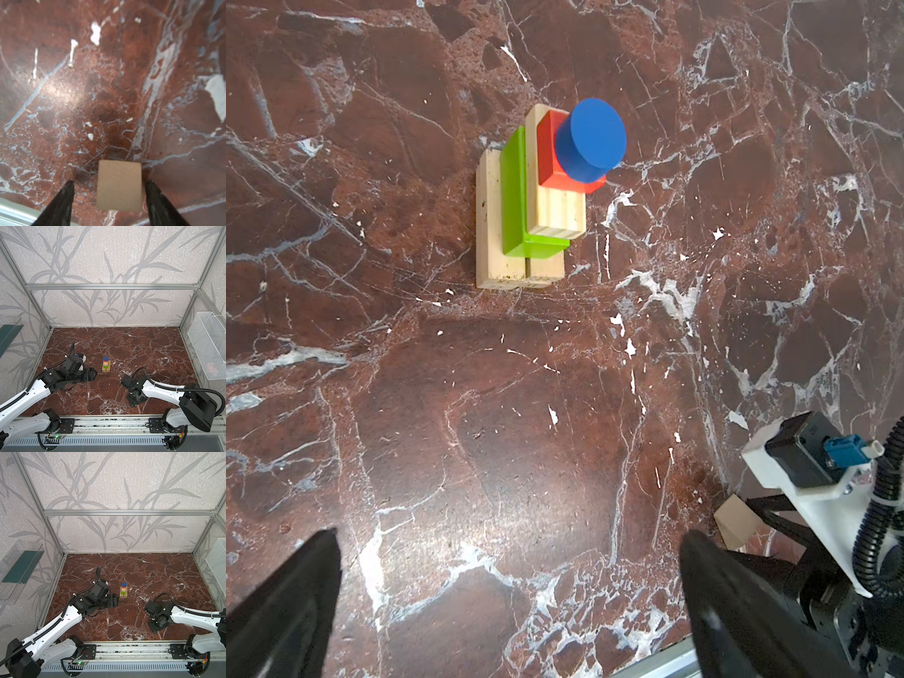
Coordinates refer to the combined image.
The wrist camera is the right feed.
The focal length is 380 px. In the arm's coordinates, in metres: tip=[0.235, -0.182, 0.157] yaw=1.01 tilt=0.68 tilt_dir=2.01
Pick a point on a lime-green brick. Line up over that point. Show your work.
Lime-green brick: at (516, 200)
Spot straight below the gripper: (409, 452)
Gap right in the image ≈ 0.048 m
Gap up in the image ≈ 0.133 m
Image right, in the arm's axes = (cos(yaw), sin(yaw)) = (cos(1.01), sin(1.01)) = (0.532, 0.847)
Image up, in the arm's axes = (-sin(yaw), cos(yaw)) = (-0.847, 0.532)
Move = gap right × image right + gap up × image up = 0.048 × (0.532, 0.847) + 0.133 × (-0.847, 0.532) = (-0.087, 0.111) m
Goal = tip + move = (0.235, -0.182) + (-0.087, 0.111) = (0.148, -0.071) m
Distance to move = √((-0.087)² + 0.111²) = 0.141 m
Lined up before the move (within 0.02 m)? 0.141 ≥ 0.02, so no
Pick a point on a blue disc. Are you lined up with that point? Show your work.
Blue disc: at (591, 140)
Spot straight below the gripper: (409, 452)
Gap right in the image ≈ 0.060 m
Gap up in the image ≈ 0.139 m
Image right, in the arm's axes = (cos(yaw), sin(yaw)) = (cos(1.01), sin(1.01)) = (0.532, 0.847)
Image up, in the arm's axes = (-sin(yaw), cos(yaw)) = (-0.847, 0.532)
Move = gap right × image right + gap up × image up = 0.060 × (0.532, 0.847) + 0.139 × (-0.847, 0.532) = (-0.086, 0.125) m
Goal = tip + move = (0.235, -0.182) + (-0.086, 0.125) = (0.149, -0.057) m
Distance to move = √((-0.086)² + 0.125²) = 0.152 m
Lined up (within 0.02 m)? 0.152 ≥ 0.02, so no
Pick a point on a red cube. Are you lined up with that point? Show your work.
Red cube: at (549, 158)
Spot straight below the gripper: (409, 452)
Gap right in the image ≈ 0.048 m
Gap up in the image ≈ 0.139 m
Image right, in the arm's axes = (cos(yaw), sin(yaw)) = (cos(1.01), sin(1.01)) = (0.532, 0.847)
Image up, in the arm's axes = (-sin(yaw), cos(yaw)) = (-0.847, 0.532)
Move = gap right × image right + gap up × image up = 0.048 × (0.532, 0.847) + 0.139 × (-0.847, 0.532) = (-0.092, 0.115) m
Goal = tip + move = (0.235, -0.182) + (-0.092, 0.115) = (0.143, -0.067) m
Distance to move = √((-0.092)² + 0.115²) = 0.147 m
Lined up (within 0.02 m)? 0.147 ≥ 0.02, so no
